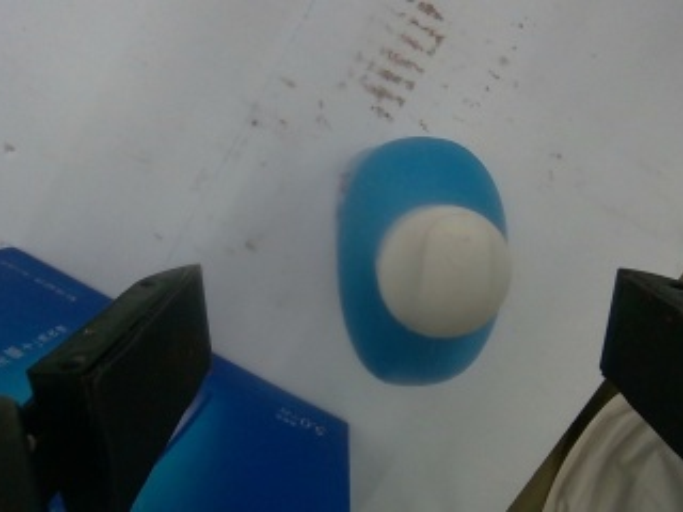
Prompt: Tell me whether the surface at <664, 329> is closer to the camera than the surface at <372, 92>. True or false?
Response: True.

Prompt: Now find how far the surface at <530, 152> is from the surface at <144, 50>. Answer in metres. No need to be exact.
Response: 0.24 m.

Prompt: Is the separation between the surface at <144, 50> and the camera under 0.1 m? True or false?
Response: False.

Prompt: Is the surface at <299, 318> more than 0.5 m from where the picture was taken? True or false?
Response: False.

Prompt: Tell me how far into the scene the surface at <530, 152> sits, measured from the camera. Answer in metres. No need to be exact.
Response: 0.29 m.

